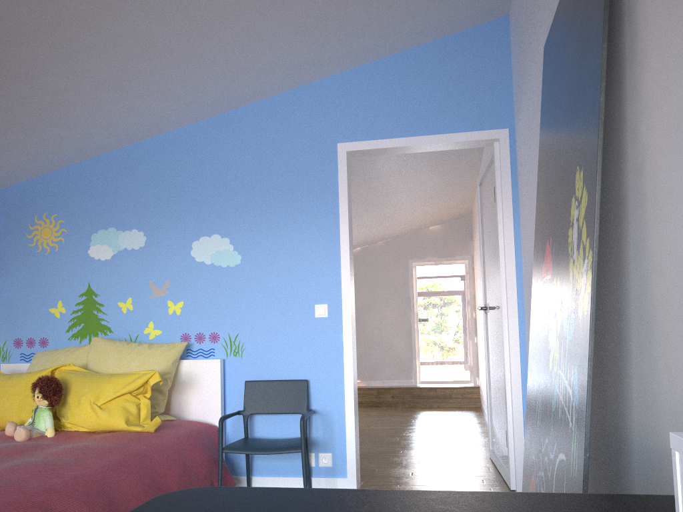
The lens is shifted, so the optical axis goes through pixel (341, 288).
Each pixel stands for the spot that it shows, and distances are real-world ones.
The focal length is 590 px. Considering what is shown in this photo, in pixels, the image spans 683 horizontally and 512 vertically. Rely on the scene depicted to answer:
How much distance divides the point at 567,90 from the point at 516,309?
6.28 feet

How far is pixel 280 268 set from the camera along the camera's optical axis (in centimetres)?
371

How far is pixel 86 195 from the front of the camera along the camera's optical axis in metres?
3.99

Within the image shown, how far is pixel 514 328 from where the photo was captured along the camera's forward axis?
3.42m

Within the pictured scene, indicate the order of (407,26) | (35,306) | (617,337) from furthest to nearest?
(35,306) > (407,26) > (617,337)

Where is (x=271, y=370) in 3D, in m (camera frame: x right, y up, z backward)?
(-0.43, -0.51, -3.68)

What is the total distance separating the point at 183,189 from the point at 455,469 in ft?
8.57

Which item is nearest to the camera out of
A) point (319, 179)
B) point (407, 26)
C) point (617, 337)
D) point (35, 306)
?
point (617, 337)

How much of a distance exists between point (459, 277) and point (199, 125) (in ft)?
22.4

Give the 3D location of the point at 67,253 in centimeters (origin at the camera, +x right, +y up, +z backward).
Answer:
(-185, 24, -399)

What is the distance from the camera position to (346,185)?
12.0 ft

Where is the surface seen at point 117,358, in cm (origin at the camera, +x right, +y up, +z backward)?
(-133, -41, -350)

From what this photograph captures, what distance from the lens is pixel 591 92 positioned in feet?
4.45

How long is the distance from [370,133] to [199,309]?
1550 mm

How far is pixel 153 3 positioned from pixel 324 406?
233 centimetres

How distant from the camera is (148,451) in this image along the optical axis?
283 centimetres

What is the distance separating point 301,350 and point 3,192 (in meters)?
2.40

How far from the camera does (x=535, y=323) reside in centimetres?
203

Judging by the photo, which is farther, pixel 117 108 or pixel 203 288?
pixel 203 288

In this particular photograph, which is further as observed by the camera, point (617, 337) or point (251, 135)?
point (251, 135)

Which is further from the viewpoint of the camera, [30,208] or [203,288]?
[30,208]

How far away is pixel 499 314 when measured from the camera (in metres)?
3.67

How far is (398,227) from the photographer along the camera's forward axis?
927cm
